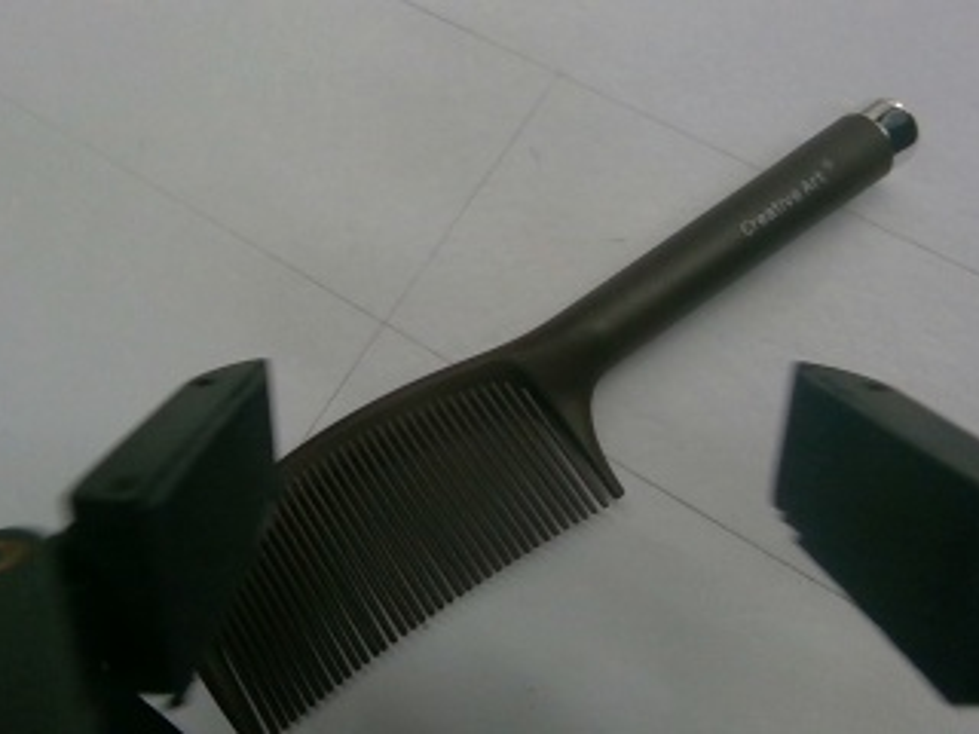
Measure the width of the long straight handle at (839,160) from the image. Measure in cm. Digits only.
1.7
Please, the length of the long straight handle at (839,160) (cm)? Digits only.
11.3
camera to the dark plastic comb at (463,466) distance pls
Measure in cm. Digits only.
16.3
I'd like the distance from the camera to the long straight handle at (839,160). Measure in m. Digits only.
0.164
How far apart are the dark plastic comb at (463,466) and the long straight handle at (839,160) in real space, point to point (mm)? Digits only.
120
